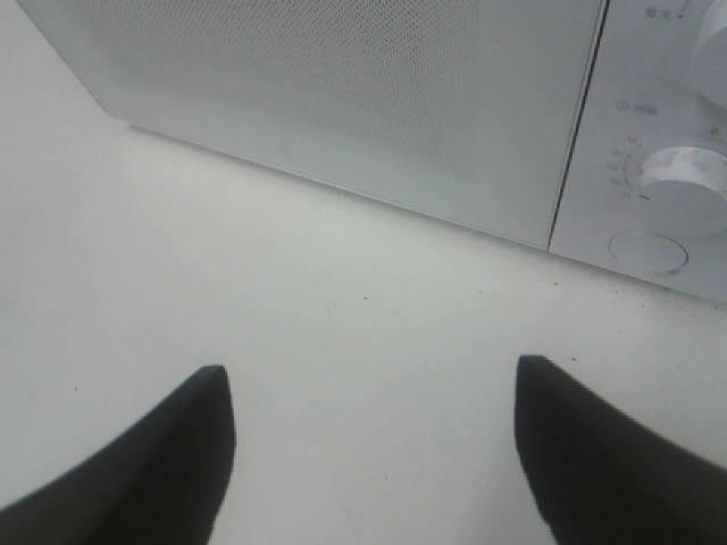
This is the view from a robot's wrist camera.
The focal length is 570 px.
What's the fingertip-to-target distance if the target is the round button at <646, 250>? 21.2 cm
